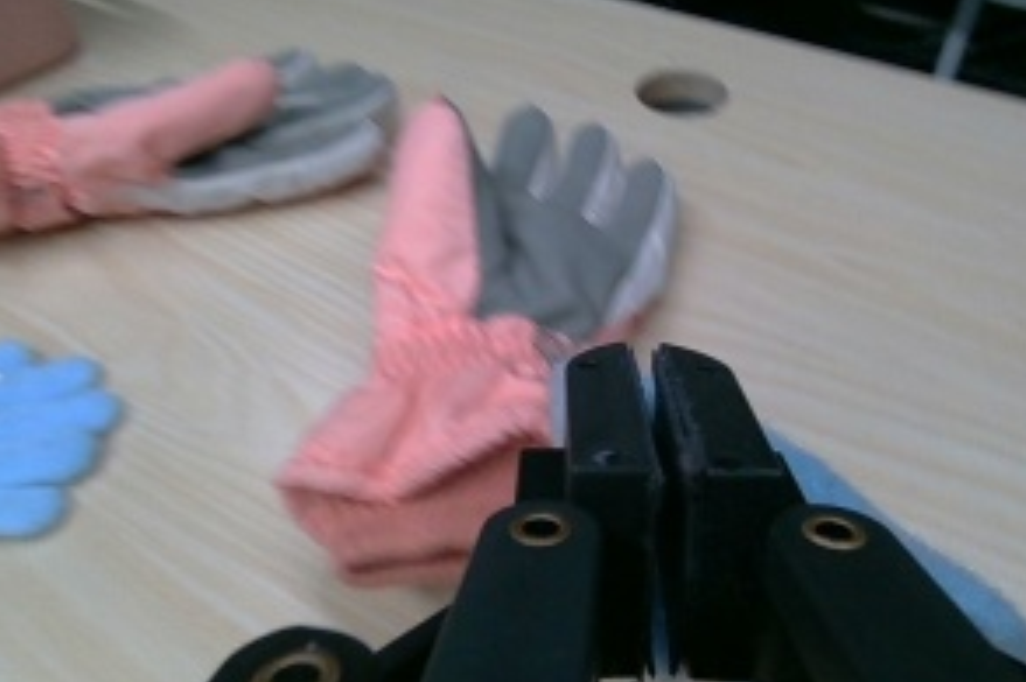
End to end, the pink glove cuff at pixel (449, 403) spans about 3.1 inches.
